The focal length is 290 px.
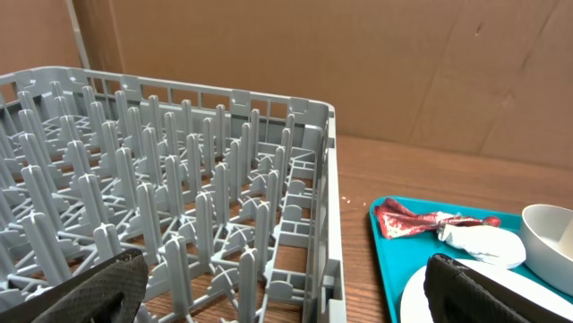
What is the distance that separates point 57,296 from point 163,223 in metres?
0.273

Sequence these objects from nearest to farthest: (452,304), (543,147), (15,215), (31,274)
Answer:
(452,304)
(31,274)
(15,215)
(543,147)

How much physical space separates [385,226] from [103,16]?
2.079ft

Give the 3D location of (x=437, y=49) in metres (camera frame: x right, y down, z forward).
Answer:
(0.263, -0.198, 0.506)

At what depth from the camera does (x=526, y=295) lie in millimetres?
280

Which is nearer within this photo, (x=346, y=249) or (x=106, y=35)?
(x=346, y=249)

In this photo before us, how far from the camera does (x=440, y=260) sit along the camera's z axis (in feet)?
0.289

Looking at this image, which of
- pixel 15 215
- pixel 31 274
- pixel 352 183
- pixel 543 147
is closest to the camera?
pixel 31 274

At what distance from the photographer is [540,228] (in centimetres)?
36.9

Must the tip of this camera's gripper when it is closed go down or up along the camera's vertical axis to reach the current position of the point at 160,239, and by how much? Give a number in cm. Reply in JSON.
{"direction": "down", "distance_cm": 3.9}

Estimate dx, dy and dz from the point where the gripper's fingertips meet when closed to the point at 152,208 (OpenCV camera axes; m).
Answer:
(-0.115, 0.006, 0.155)

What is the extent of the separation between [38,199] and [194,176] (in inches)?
5.64

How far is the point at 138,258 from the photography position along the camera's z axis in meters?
0.091

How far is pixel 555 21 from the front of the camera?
1.521ft

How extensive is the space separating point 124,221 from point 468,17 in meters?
0.585

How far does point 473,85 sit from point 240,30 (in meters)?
0.441

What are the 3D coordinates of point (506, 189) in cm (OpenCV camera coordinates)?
(37.0, 4.6, 48.6)

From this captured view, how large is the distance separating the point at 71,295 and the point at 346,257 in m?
0.297

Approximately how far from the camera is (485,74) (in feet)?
1.696

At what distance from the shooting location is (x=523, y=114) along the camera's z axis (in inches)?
21.48

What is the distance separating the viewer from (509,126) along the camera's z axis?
0.561 metres

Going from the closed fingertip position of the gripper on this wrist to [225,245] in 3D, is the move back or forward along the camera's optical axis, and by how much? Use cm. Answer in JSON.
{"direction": "forward", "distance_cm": 20.0}

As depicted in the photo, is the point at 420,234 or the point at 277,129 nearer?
the point at 420,234

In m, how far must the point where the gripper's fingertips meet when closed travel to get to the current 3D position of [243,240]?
0.223

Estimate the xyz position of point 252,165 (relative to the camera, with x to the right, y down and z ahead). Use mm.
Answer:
(-55, 4, 450)

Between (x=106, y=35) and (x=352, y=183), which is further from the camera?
(x=106, y=35)

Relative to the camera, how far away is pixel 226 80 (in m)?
0.591
